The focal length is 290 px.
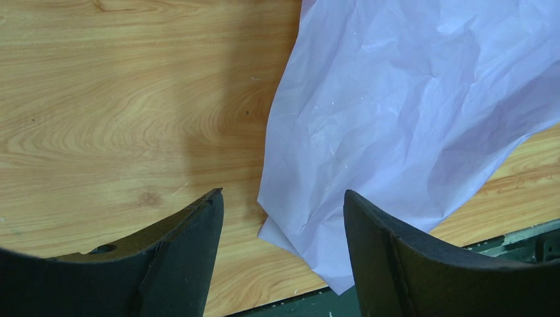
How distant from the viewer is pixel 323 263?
0.728 feet

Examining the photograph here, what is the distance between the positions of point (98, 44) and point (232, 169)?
0.427 ft

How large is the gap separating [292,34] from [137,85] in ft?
0.42

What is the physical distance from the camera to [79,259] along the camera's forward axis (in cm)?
6.1

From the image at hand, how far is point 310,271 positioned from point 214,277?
88mm

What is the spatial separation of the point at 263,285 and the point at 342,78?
188mm

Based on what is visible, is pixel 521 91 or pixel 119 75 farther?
pixel 521 91

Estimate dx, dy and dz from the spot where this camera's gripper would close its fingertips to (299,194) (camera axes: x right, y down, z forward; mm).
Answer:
(11, 4, 35)

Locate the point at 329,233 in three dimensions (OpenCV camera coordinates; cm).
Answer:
(3.4, 5.4, 21.5)

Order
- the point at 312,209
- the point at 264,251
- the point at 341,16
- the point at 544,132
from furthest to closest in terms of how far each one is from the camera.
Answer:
the point at 544,132, the point at 264,251, the point at 312,209, the point at 341,16

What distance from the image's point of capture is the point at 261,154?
240 millimetres

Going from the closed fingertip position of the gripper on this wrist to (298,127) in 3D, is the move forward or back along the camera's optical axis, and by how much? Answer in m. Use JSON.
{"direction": "forward", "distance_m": 0.029}

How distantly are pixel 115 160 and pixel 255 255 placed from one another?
0.14 metres

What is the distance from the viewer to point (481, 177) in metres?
0.21

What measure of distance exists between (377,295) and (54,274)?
0.292 feet

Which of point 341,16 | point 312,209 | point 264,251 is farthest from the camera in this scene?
point 264,251

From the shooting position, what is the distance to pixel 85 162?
0.20 meters

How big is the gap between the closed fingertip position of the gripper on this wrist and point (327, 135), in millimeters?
60

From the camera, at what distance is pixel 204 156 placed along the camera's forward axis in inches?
8.95

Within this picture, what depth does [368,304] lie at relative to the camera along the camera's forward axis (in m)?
0.10

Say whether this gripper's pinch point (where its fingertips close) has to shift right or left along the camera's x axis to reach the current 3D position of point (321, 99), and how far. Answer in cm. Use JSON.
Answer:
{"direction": "right", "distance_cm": 2.5}

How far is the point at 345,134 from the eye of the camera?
7.55 inches

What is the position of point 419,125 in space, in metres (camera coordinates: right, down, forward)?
(0.100, -0.027, 0.213)

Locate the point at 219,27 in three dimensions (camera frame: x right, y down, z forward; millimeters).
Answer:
(-51, -103, 218)

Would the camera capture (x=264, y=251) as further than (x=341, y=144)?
Yes

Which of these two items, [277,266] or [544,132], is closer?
[277,266]

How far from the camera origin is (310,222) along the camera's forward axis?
196 millimetres
